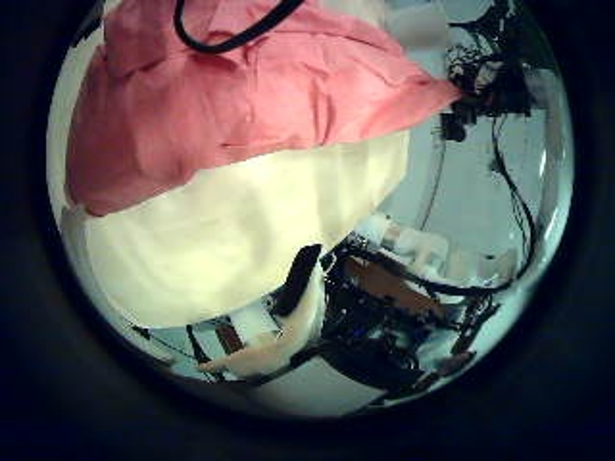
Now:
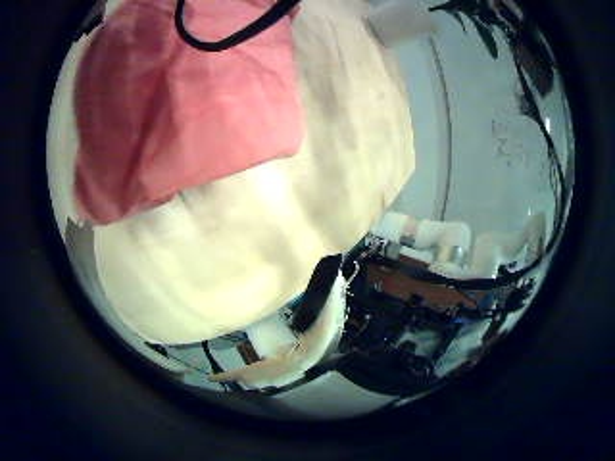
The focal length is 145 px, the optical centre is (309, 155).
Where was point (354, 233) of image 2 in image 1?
[340, 230]
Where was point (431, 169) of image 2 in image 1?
[421, 177]
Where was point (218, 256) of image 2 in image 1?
[209, 242]
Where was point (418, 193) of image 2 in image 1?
[405, 196]
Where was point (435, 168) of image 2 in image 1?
[425, 176]
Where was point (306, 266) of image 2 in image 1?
[291, 256]
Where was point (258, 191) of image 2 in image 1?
[255, 183]
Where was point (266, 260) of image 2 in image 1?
[254, 248]
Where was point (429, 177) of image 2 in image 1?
[418, 184]
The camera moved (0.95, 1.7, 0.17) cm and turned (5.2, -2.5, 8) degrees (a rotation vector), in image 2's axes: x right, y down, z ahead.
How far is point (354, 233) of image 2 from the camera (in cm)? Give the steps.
Match in image 1: (340, 230)
Lens distortion: too large to triangulate
Estimated depth: about 32.0 cm
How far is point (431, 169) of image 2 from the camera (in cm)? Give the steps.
Match in image 1: (421, 177)
Lens distortion: too large to triangulate
Estimated depth: about 90.1 cm
